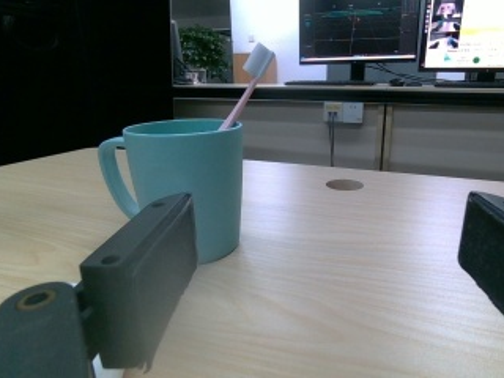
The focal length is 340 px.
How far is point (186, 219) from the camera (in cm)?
9.4
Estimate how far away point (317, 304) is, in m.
0.21
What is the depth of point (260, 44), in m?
0.28
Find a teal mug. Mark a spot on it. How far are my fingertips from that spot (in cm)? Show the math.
Where the fingertips would meet: at (325, 214), depth ≈ 11.2 cm
Teal mug: at (185, 155), depth ≈ 22.5 cm
Ahead = object depth - fingertip depth = 22.5 - 11.2 = 11.3 cm
Right of the fingertips ≈ -8.3 cm
Down from the fingertips ≈ -3.1 cm
Distance = sqrt(ahead^2 + right^2 + down^2) = sqrt(11.3^2 + (-8.3)^2 + (-3.1)^2) = 14.4 cm
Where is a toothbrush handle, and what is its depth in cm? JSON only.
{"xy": [241, 101], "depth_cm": 28.1}
